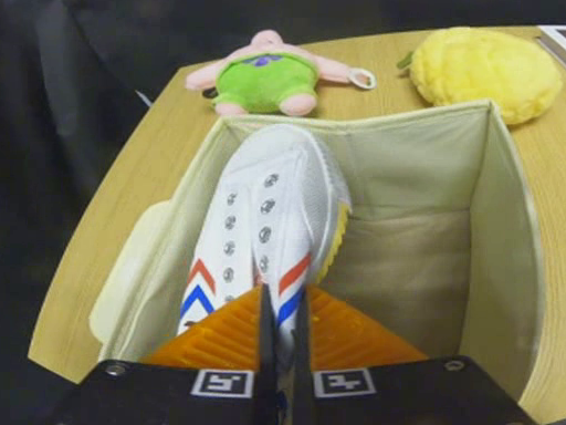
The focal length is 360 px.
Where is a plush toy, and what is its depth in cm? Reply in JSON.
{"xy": [268, 74], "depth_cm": 43.4}
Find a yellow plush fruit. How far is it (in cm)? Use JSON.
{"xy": [474, 63], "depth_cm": 31.9}
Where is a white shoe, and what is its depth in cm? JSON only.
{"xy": [278, 215], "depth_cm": 14.8}
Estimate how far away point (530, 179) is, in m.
0.297
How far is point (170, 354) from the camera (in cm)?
8.6
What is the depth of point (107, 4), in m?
0.726
